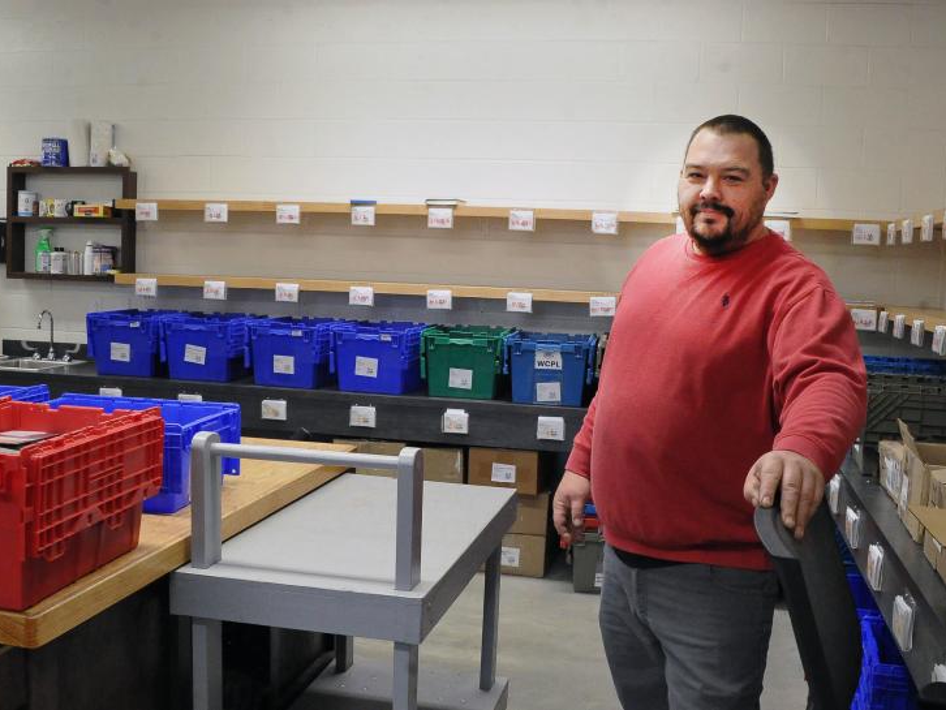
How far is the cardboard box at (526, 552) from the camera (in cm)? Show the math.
Edge pixels: (501, 555), (546, 555)
Real size ≈ 22.6 cm
Apparent size = 546 − 501 = 45 px
Focal length ≈ 1000 px
Distance = focal length × real size / apparent size = 1000 × 22.6 / 45 = 502.2 cm
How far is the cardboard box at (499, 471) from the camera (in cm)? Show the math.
Edge pixels: (467, 468), (540, 474)
Real size ≈ 36.2 cm
Apparent size = √((540 − 467)² + (474 − 468)²) = 73 px
Distance = focal length × real size / apparent size = 1000 × 36.2 / 73 = 495.9 cm
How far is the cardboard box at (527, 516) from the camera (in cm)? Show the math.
Edge pixels: (540, 493), (540, 535)
Real size ≈ 20.7 cm
Apparent size = 535 − 493 = 42 px
Distance = focal length × real size / apparent size = 1000 × 20.7 / 42 = 492.9 cm
